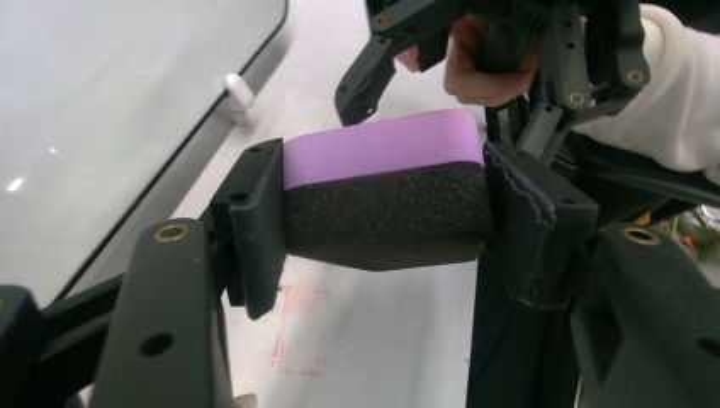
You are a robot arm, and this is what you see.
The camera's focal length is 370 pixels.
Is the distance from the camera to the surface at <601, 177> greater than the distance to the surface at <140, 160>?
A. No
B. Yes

B.

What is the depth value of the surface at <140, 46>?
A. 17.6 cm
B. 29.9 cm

A.

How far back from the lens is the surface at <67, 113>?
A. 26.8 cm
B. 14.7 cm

B.

